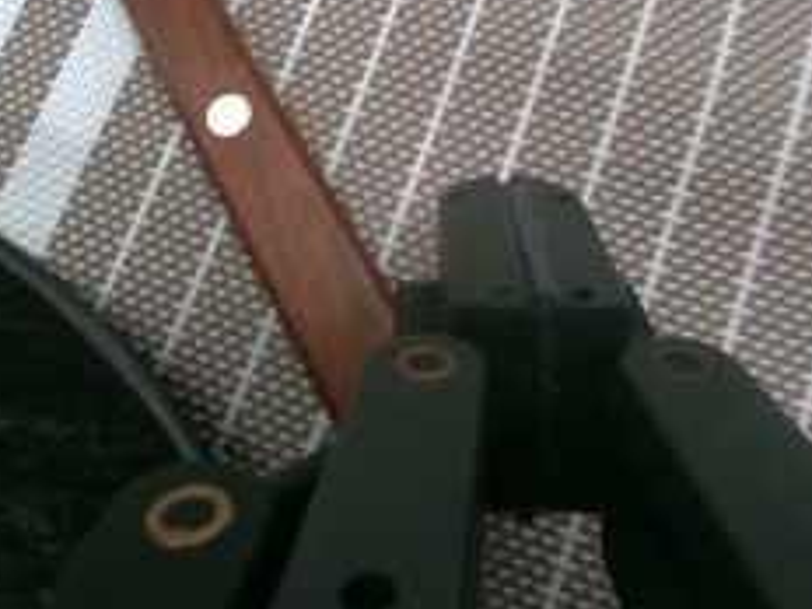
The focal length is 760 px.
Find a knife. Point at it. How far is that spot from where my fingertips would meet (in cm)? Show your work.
Where the fingertips would meet: pixel (492, 239), depth: about 11.2 cm
Knife: pixel (323, 278), depth: about 10.6 cm
Forward = object depth - fingertip depth = 10.6 - 11.2 = -0.6 cm
Right of the fingertips: about -2.4 cm
Down from the fingertips: about 0.5 cm
Total distance = sqrt(forward^2 + right^2 + down^2) = sqrt((-0.6)^2 + (-2.4)^2 + 0.5^2) = 2.5 cm
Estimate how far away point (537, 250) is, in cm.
8.2
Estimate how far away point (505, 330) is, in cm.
7.4
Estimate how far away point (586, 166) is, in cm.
11.8
